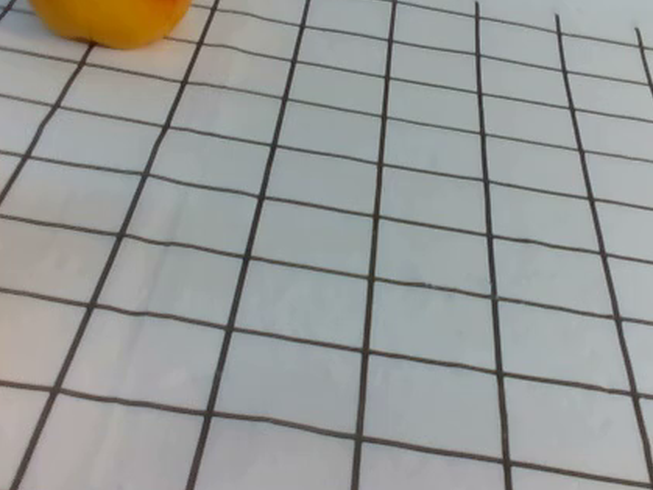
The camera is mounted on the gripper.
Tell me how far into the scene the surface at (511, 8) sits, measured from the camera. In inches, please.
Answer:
21.8 inches
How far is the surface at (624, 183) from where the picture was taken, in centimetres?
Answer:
44.2 centimetres
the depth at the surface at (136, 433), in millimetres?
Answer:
289 millimetres
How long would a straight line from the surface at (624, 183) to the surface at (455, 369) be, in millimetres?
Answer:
161 millimetres
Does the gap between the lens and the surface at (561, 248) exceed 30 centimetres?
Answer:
yes
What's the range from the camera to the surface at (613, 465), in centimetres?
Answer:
31.2 centimetres
